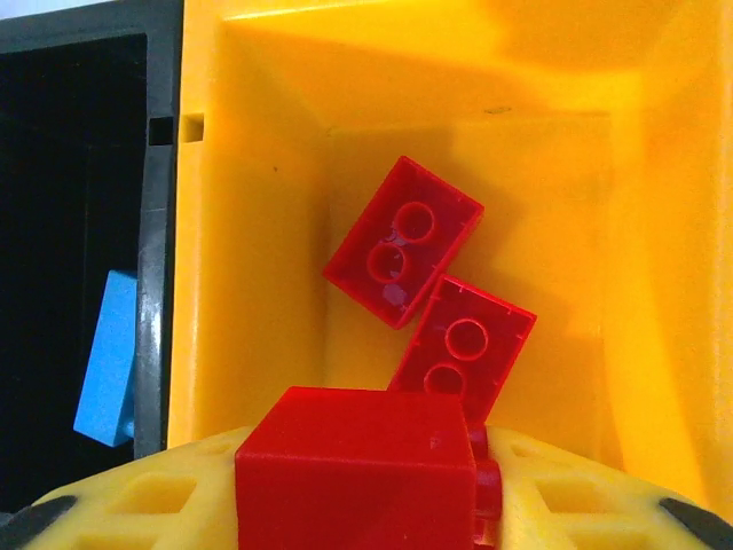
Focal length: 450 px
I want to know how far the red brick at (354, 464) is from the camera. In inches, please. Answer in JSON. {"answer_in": 2.6}
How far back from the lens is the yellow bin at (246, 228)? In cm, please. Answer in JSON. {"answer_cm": 11.9}
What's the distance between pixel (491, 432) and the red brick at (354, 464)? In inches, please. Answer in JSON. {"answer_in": 1.3}
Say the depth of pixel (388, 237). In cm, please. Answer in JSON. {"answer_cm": 14.8}
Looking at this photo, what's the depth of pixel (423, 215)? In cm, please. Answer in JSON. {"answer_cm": 14.5}
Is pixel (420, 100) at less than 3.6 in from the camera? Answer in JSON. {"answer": false}
